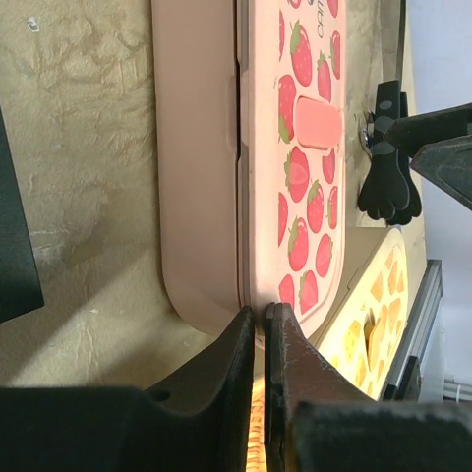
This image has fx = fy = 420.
In the photo, the lid at 296,76 is found to the right of the gripper.
The lateral move that lines the hand up with the pink lunch box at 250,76 is 0.5 cm left.
